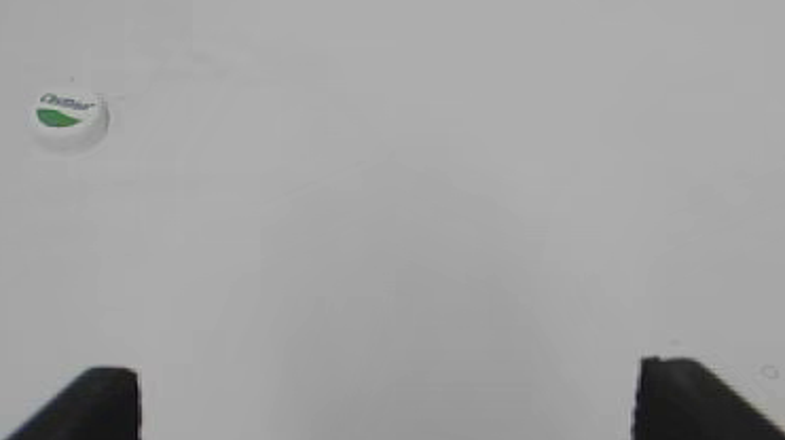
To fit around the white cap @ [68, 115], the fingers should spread 3 cm.
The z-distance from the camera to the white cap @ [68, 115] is 44 cm.
